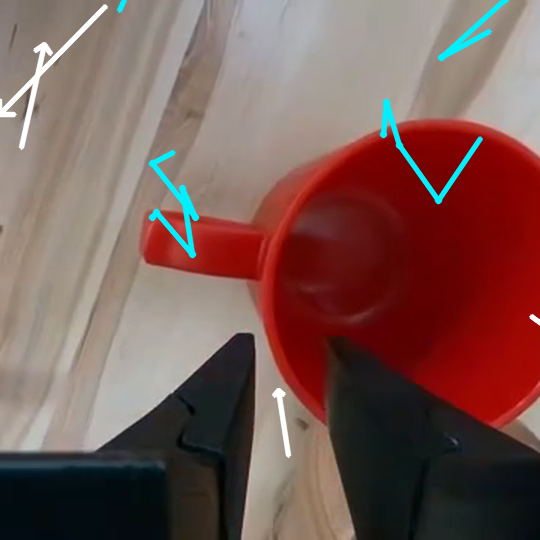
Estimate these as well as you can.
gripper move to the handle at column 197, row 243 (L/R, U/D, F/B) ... left by 24 millimeters, up by 20 millimeters, forward by 23 millimeters
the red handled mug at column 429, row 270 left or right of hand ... right
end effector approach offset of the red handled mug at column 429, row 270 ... 76 millimeters
